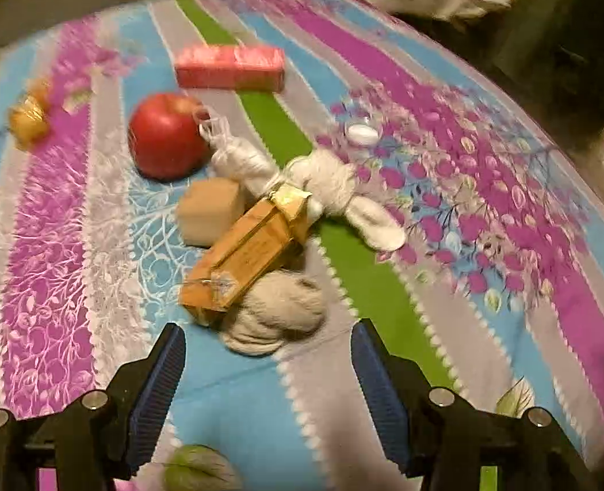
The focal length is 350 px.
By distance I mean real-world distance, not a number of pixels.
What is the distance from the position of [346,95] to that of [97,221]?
0.316m

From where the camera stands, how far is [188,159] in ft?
0.948

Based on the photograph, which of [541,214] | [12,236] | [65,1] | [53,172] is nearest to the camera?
[12,236]

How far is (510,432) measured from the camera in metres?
0.066

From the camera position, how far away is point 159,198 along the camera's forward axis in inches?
11.07

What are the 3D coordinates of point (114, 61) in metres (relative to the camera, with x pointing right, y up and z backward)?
(-0.280, 0.284, -0.430)

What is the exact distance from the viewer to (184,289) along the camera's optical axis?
187 mm

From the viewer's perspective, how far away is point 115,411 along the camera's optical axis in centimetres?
6.8

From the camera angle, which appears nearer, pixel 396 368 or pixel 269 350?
pixel 396 368

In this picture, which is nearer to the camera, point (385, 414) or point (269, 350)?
point (385, 414)

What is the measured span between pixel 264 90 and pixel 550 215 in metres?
0.369

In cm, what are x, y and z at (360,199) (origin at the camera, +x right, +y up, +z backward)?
(4.7, 3.6, -27.8)

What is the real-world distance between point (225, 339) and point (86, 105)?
0.354 metres

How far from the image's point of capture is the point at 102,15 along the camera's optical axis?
56.0 centimetres

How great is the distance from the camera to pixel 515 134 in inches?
16.08

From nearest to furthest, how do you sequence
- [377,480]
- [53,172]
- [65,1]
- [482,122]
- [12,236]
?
[377,480]
[12,236]
[53,172]
[482,122]
[65,1]

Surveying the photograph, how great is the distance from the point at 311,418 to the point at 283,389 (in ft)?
0.084

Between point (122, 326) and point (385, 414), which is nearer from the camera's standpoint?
point (385, 414)

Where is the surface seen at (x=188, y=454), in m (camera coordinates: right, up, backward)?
(-0.063, -0.121, -0.171)

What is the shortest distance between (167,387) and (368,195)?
0.817ft

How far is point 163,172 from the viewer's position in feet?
0.935

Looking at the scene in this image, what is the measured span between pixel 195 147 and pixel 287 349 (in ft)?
0.607

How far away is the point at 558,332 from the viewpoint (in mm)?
246
